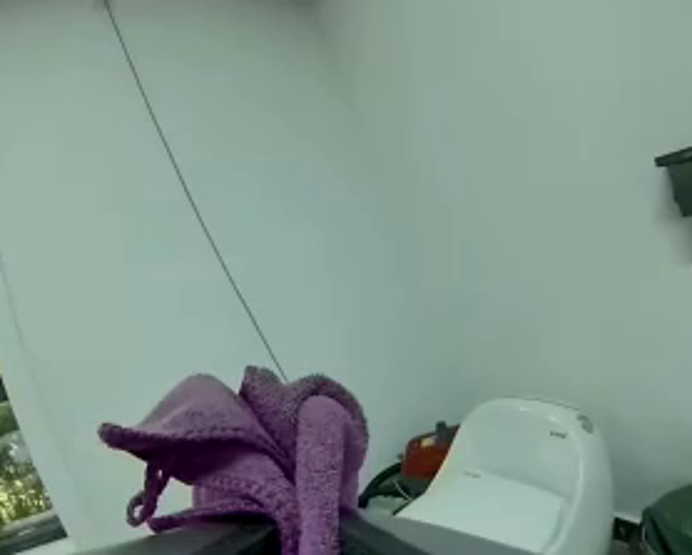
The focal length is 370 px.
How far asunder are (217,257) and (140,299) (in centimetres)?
29.7

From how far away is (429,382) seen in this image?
1.557m

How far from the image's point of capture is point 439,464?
3.728 feet

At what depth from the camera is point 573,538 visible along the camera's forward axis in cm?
62.2

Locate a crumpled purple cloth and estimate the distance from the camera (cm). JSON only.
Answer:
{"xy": [289, 528], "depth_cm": 8.6}

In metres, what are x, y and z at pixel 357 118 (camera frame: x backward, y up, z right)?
(-1.621, 0.705, 0.057)

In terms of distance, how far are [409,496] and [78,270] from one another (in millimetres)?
1365

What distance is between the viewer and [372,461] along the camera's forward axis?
1.381 metres

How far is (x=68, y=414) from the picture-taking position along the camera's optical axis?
0.929 metres

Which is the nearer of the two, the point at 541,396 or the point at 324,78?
the point at 541,396

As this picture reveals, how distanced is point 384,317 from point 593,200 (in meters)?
0.858

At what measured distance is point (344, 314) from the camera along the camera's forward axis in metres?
1.425

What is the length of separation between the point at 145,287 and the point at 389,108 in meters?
1.130

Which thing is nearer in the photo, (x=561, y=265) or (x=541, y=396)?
(x=561, y=265)

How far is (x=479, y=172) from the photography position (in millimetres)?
1192

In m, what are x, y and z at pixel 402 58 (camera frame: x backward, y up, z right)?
(-1.318, 0.815, 0.217)

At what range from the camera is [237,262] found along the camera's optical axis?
4.167 feet

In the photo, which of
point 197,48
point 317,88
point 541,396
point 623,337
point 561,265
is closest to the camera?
point 623,337
